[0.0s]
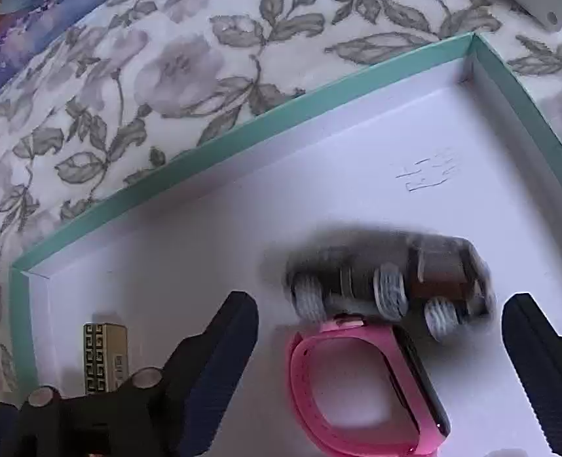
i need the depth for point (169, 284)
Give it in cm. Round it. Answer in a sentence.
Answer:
Looking through the camera, point (169, 284) is about 20 cm away.
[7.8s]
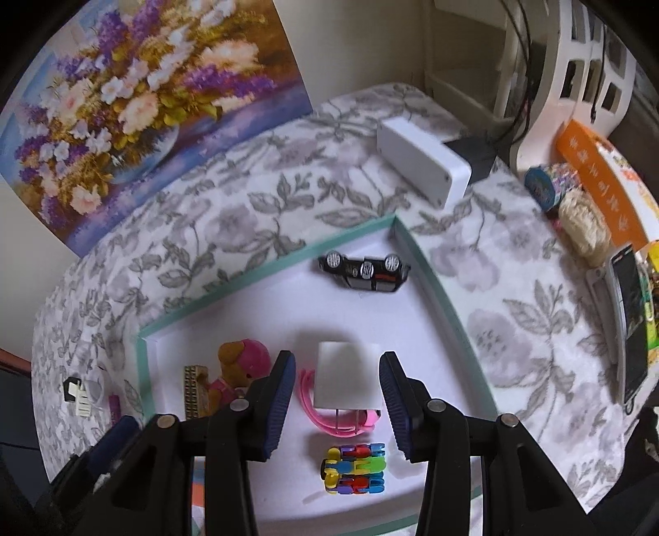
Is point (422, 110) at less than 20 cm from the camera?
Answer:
No.
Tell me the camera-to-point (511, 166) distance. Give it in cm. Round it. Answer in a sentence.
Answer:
In this image, the depth of point (511, 166) is roughly 24 cm.
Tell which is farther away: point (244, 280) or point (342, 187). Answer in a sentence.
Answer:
Depth comparison of point (244, 280) and point (342, 187): the farther is point (342, 187).
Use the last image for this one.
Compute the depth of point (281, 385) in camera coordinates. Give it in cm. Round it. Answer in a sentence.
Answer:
The distance from the camera to point (281, 385) is 9 cm.
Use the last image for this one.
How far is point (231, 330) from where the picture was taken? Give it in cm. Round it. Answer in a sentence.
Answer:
Looking through the camera, point (231, 330) is about 22 cm away.
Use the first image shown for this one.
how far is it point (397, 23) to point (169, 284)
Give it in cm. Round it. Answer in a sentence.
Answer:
The segment joining point (397, 23) and point (169, 284) has a length of 18 cm.
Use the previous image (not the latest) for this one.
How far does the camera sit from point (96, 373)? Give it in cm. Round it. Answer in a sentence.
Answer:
From the lens, point (96, 373) is about 18 cm away.
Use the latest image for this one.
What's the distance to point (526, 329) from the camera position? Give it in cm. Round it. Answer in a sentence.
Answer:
The range from the camera to point (526, 329) is 17 cm.
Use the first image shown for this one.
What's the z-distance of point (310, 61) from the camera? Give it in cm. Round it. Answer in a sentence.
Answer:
Point (310, 61) lies at roughly 21 cm from the camera.
